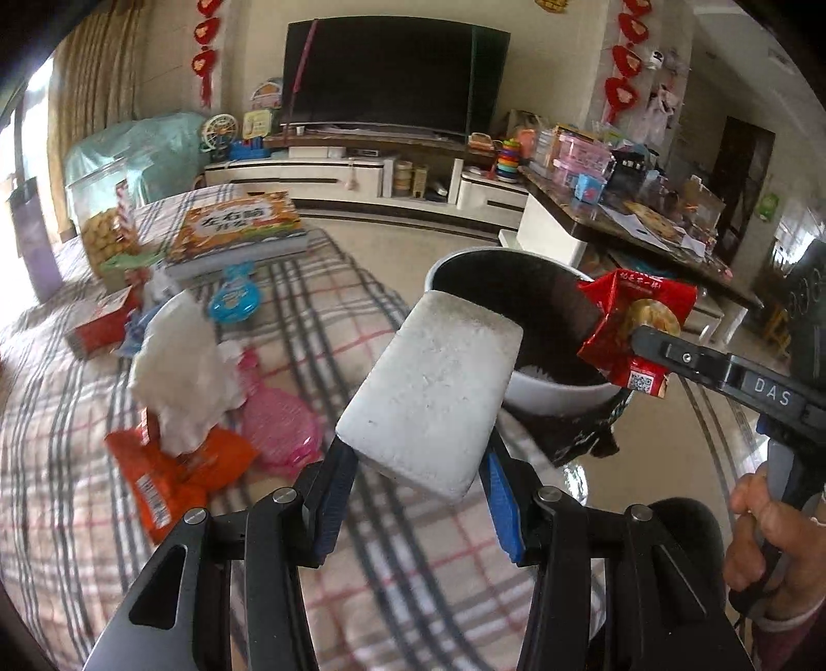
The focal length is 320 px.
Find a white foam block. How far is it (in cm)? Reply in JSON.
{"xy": [419, 420], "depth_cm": 10.4}
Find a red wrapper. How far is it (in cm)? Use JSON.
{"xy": [632, 299], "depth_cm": 14.7}
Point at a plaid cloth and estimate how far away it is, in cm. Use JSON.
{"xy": [417, 586], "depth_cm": 12.2}
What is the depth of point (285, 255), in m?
0.292
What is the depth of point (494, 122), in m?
1.371
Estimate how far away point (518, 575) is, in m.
0.127
